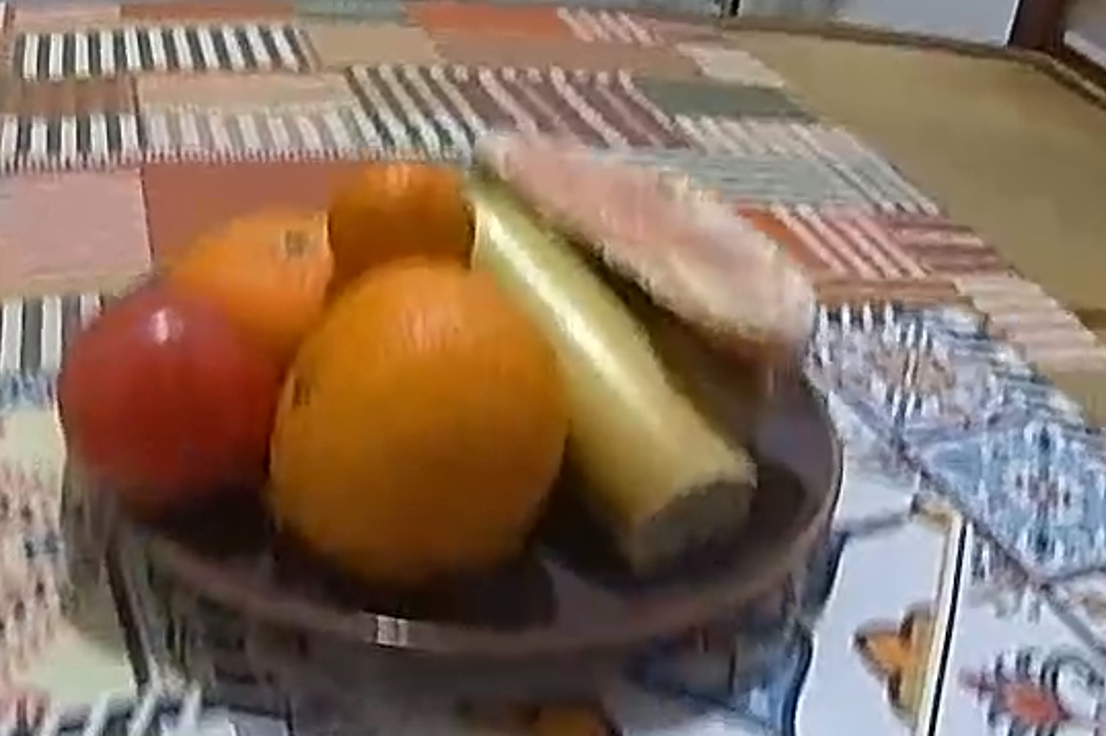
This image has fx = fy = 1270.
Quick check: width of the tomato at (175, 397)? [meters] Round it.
approx. 0.05 m
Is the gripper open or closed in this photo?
No gripper is visible
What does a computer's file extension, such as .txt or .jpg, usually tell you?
It usually tells you what type of file it is and which programs can open it.
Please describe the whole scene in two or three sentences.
A dark, shallow dish sits on a colourful patterned cloth with patchwork blocks, stripes and tile-like designs. It holds three round orange fruits, a shiny red round item, a pale yellow-green cylindrical piece and a pinkish, rough-looking long item. The picture is somewhat blurry.
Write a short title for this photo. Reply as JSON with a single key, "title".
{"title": "Bowl of Colourful Produce on a Patterned Cloth"}
